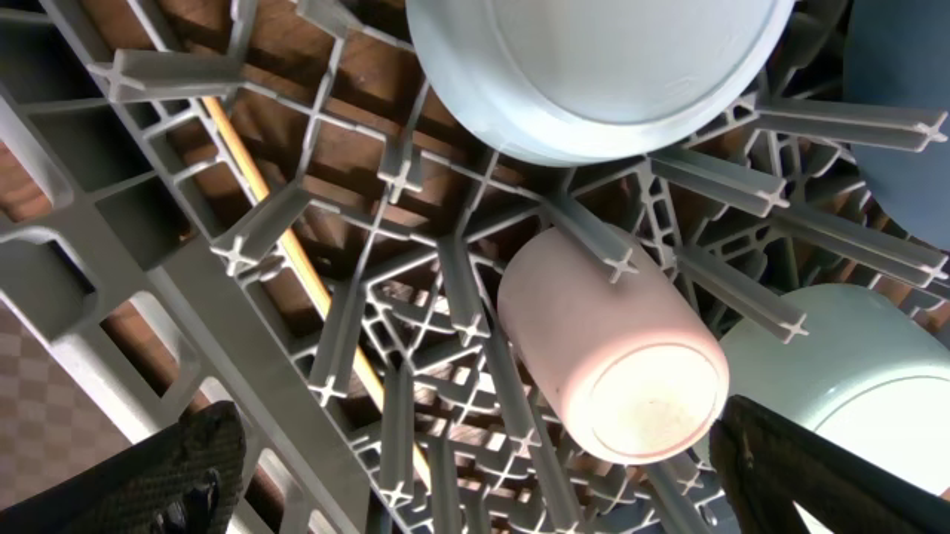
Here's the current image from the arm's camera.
Along the tool axis, the pink cup sits beyond the tool tip by five centimetres.
Right now, the wooden stick is fifteen centimetres from the gripper tips.
I need to move sideways to line up with the pink cup, and the move is four centimetres to the right.
